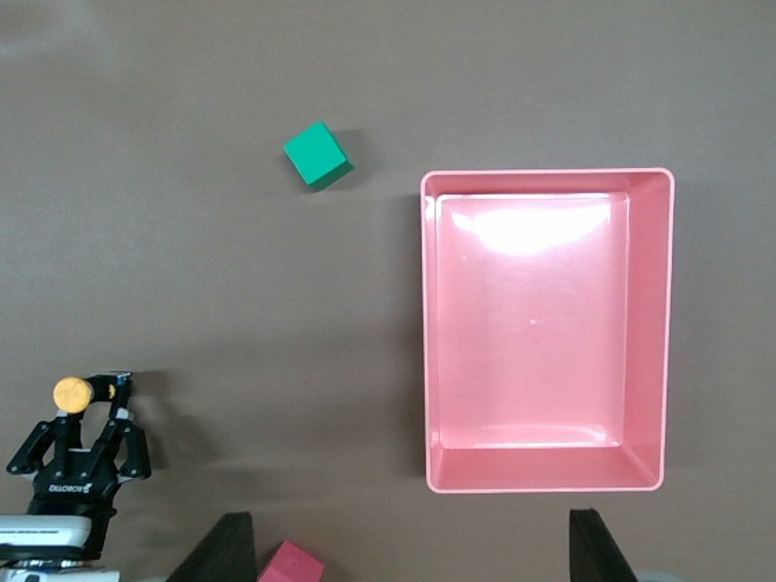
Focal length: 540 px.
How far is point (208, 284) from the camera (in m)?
0.63
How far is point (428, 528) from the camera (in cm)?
66.2
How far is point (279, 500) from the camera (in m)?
0.66
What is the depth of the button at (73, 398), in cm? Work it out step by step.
True size ≈ 3.7 cm
Edges: (73, 377), (73, 413)
Apparent size = 413 − 377 = 36 px
Distance = focal length × true size ÷ apparent size = 540 × 3.7 ÷ 36 = 55.5 cm
